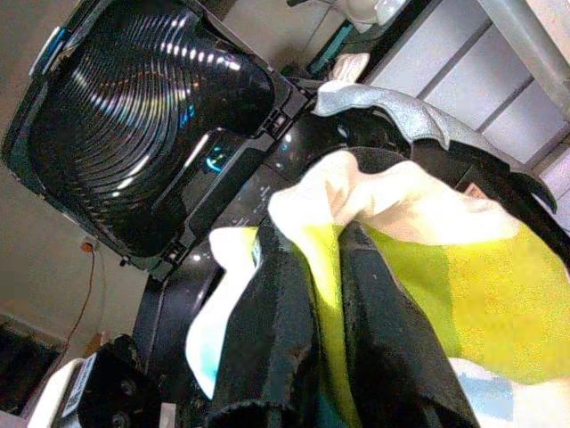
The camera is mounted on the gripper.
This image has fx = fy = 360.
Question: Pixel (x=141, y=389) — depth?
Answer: 170mm

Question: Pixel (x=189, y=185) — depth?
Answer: 700mm

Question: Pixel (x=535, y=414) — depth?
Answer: 93mm

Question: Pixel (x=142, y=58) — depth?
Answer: 638mm

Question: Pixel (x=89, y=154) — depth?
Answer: 676mm

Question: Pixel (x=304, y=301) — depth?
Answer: 62mm

